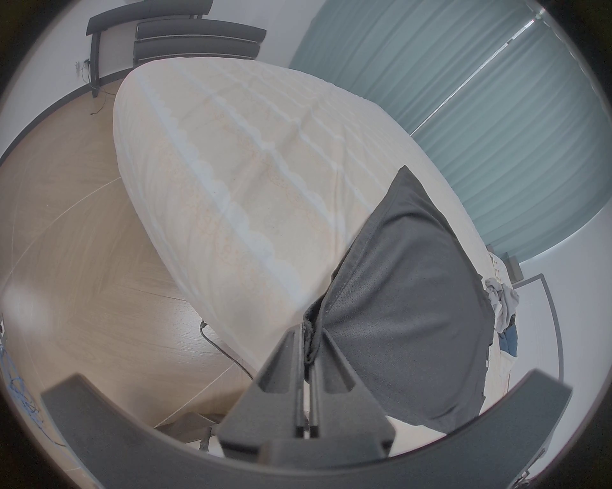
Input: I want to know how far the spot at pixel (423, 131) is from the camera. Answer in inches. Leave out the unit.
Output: 43.6
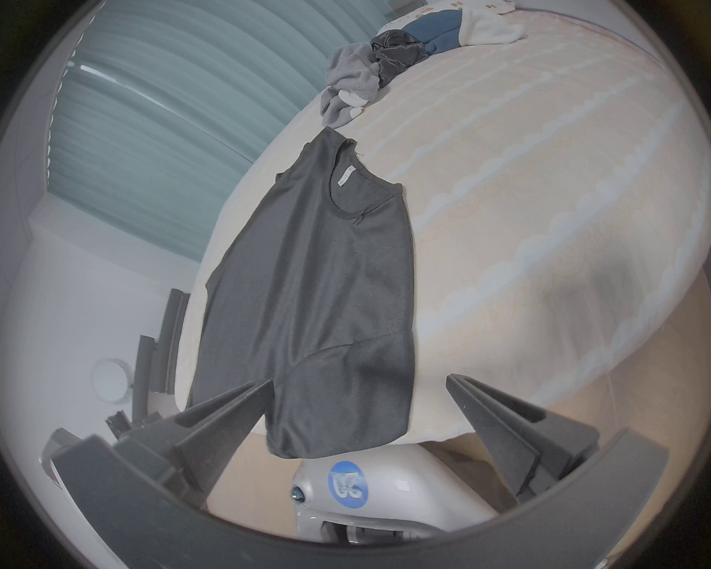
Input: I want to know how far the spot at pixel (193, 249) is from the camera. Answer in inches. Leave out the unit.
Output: 82.2
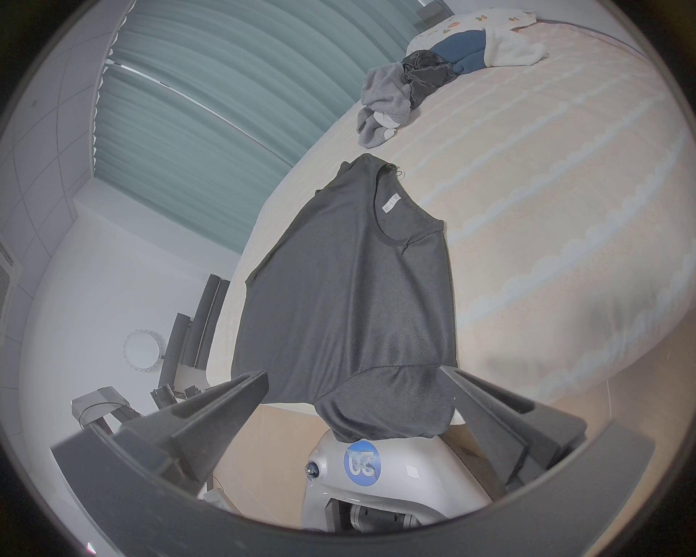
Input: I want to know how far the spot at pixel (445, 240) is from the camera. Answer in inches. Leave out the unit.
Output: 7.0
